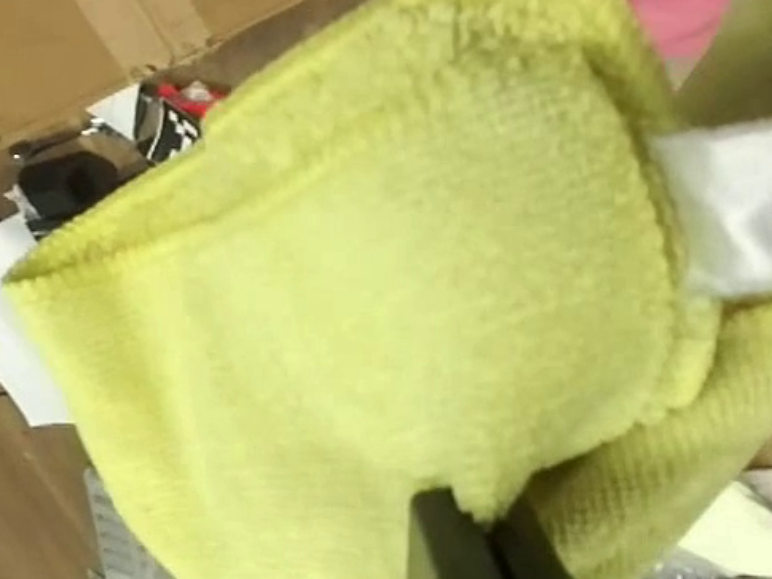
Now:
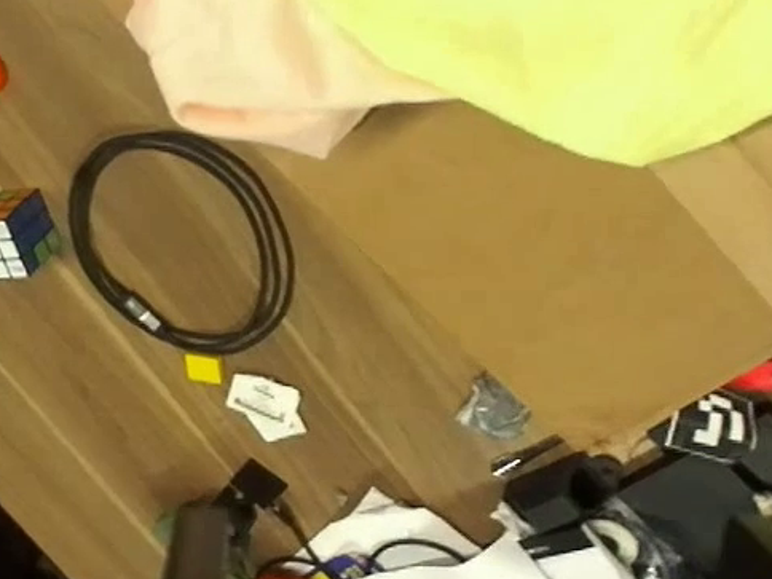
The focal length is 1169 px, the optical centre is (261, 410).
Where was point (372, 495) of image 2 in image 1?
out of view
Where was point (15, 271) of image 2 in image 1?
out of view
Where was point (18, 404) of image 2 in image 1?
out of view
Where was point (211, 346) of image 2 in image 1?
out of view
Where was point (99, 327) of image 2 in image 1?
out of view
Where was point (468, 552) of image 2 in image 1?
out of view
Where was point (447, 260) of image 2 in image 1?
out of view
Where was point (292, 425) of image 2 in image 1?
out of view
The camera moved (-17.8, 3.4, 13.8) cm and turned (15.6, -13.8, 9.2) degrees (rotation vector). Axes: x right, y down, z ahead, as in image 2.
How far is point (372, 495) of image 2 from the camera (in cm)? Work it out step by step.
Match in image 1: out of view, so can't triangulate
Estimated depth: about 111.5 cm
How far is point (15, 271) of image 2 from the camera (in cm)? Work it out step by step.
Match in image 1: out of view, so can't triangulate
Estimated depth: about 103.7 cm
